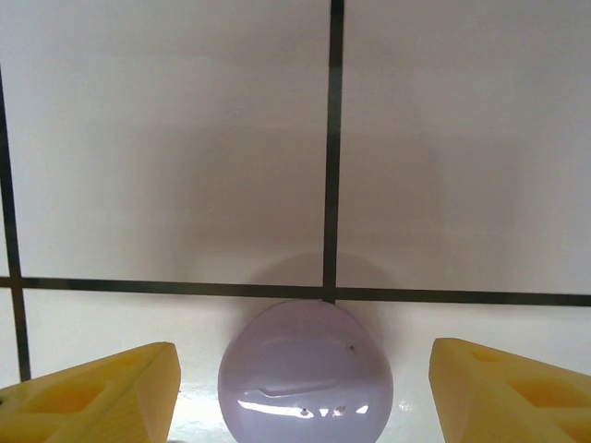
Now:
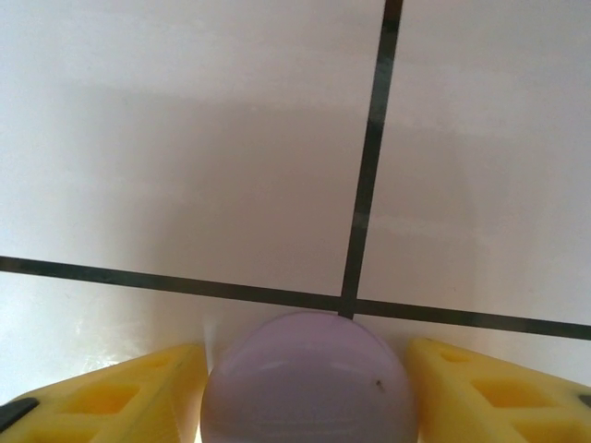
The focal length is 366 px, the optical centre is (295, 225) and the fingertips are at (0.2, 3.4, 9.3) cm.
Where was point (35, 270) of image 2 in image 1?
[80, 287]
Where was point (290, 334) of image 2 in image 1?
[280, 316]
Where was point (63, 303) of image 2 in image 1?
[103, 311]
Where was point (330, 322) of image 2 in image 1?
[312, 307]
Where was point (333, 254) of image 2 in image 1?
[312, 252]
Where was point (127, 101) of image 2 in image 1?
[136, 140]
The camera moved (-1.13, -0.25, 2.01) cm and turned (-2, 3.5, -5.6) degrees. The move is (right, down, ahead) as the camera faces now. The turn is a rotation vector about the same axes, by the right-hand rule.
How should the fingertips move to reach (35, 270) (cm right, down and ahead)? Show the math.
Same point in image 1: (80, 287)
Lens distortion: small
Corrected for the turn = (80, 287) rotated by (2, -3.5, 5.6) degrees = (45, 253)
Disparity in y = 253 - 270 = -17 px
Pixels from centre = 253 - 225 = 28 px
Depth = (focal length · move down - pixels from centre · move ahead) / disparity = (366 · (-0.25) - 28 · 2.01) / (-17) = (-91.5 - 56.28) / (-17) = -147.78 / (-17) = 8.7 cm
Right of the camera = (x - centre x) · depth / focal length = (35 - 295) · 8.7 / 366 = -6.2 cm
Down from the camera = (y - centre y) · depth / focal length = (270 - 225) · 8.7 / 366 = 1.1 cm
Offset = (right, down, depth) - fingertips = (-6.2, 1.1, 8.7) - (0.2, 3.4, 9.3) = (-6.4, -2.3, -0.6) cm
Would closing now pinch that exact spot? no
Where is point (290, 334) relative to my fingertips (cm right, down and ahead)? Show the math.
Same point in image 1: (280, 316)
Lens distortion: small
Corrected for the turn = (280, 316) rotated by (2, -3.5, 5.6) degrees = (250, 300)
Disparity in x = 250 - 290 = -40 px
Pixels from centre = 250 - 295 = -45 px
Depth = (focal length · move right - pixels from centre · move ahead) / disparity = (366 · (-1.13) - (-45) · 2.01) / (-40) = (-413.58 - (-90.45)) / (-40) = -323.13 / (-40) = 8.1 cm
Right of the camera = (x - centre x) · depth / focal length = (290 - 295) · 8.1 / 366 = -0.1 cm
Down from the camera = (y - centre y) · depth / focal length = (334 - 225) · 8.1 / 366 = 2.4 cm
Offset = (right, down, depth) - fingertips = (-0.1, 2.4, 8.1) - (0.2, 3.4, 9.3) = (-0.3, -1.0, -1.2) cm
Would closing now pinch that exact spot? maybe
